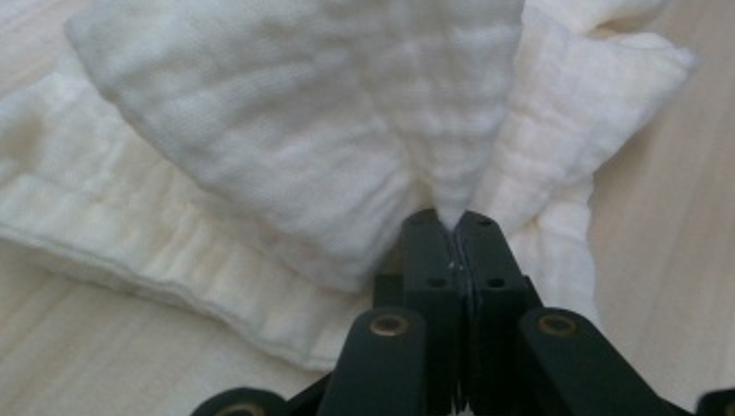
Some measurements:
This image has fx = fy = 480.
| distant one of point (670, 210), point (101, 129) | point (670, 210) |
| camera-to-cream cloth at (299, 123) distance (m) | 0.082 |
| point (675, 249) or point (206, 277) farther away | point (675, 249) |
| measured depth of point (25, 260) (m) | 0.107 |
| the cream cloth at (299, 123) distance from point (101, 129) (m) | 0.047 |
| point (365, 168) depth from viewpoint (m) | 0.089 |
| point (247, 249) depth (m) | 0.094 |
